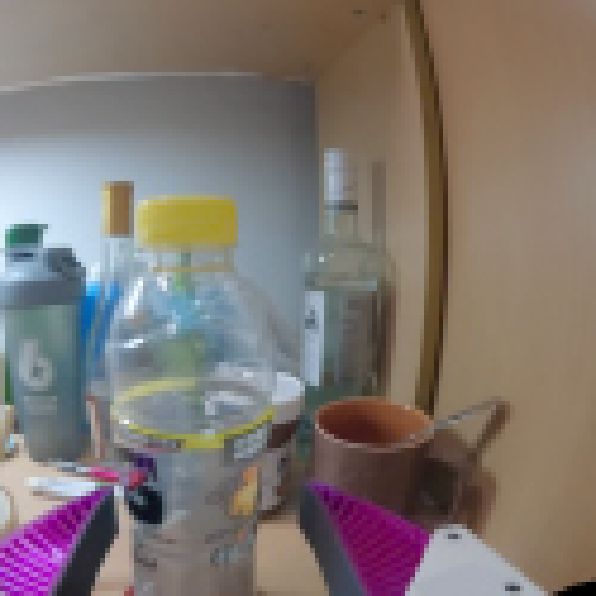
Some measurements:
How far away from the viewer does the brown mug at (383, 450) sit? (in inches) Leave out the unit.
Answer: 10.6
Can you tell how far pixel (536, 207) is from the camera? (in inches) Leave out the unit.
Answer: 9.9
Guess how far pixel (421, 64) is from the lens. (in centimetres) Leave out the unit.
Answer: 32.6
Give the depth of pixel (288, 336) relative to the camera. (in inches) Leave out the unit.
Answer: 29.6
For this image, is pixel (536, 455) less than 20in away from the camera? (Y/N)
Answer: Y
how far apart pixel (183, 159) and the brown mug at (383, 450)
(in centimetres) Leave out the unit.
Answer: 57.5
